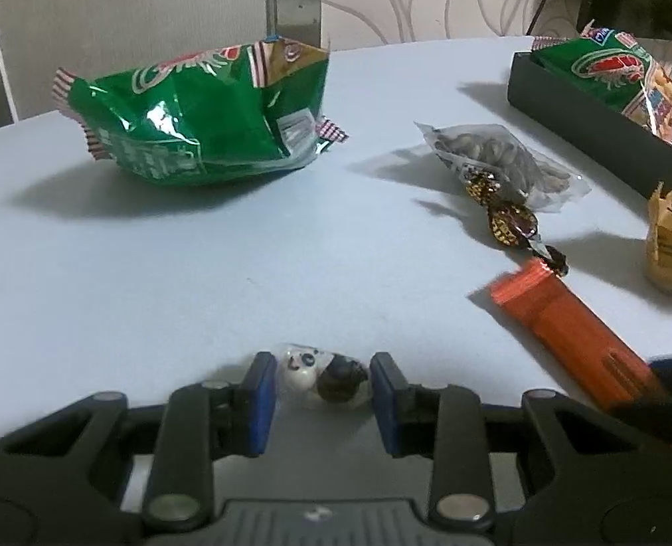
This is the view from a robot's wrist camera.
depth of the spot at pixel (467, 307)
20.2 cm.
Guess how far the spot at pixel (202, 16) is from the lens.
42.5 cm.
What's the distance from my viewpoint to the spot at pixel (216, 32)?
44.2 cm.
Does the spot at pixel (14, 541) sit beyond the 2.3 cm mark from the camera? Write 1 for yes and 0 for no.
1
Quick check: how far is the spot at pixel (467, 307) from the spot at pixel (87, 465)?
16.6 cm.
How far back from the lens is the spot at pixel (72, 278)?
20.3 cm.
